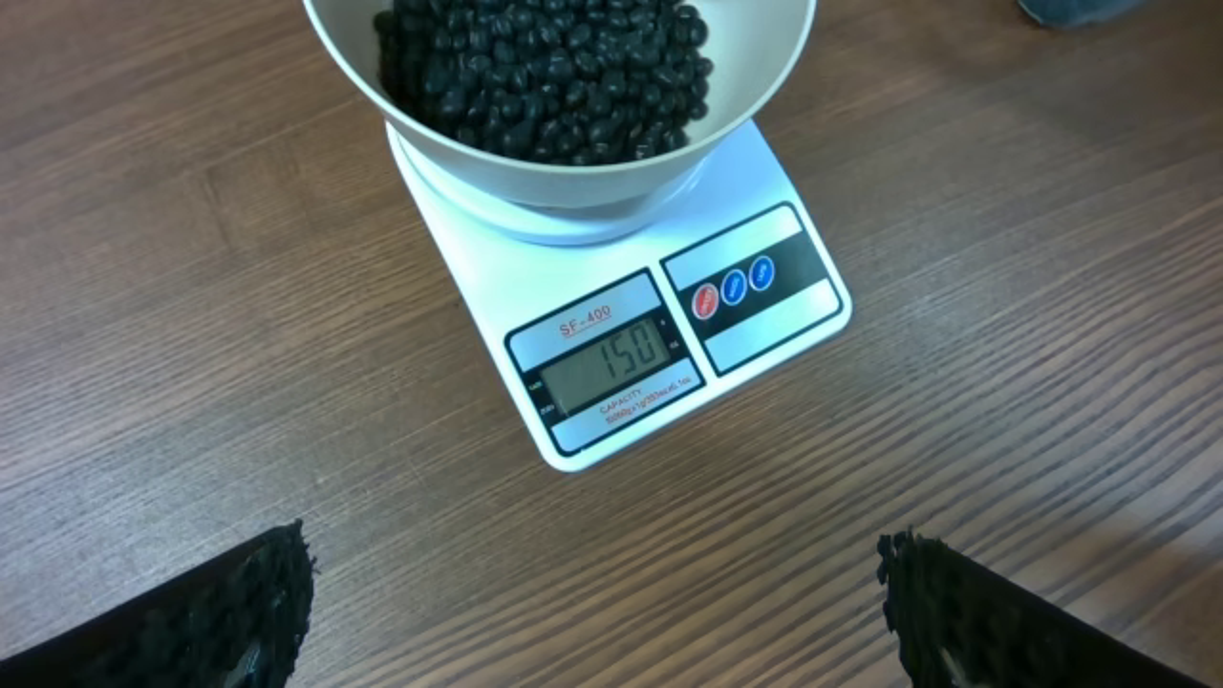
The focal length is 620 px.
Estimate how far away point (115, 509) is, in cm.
23.9
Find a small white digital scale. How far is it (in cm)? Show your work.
Position in the image: (631, 323)
Opposite edges: (468, 307), (772, 154)
Size in the image = √((772 - 468)² + (307 - 154)²) = 340 px
True size ≈ 15.0 cm
Depth = focal length · true size / size in the image = 620 · 15.0 / 340 = 27.4 cm
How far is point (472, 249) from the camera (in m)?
0.25
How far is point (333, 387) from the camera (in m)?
0.26
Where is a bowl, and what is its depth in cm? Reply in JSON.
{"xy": [757, 27], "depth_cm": 23.3}
